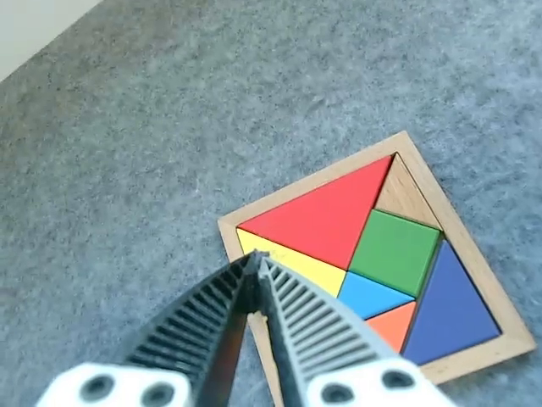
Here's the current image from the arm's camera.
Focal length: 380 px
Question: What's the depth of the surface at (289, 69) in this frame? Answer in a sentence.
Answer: It's 266 millimeters away.

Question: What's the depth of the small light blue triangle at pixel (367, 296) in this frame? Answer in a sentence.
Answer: It's 193 millimeters away.

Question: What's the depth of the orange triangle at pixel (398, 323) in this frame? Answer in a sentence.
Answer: It's 186 millimeters away.

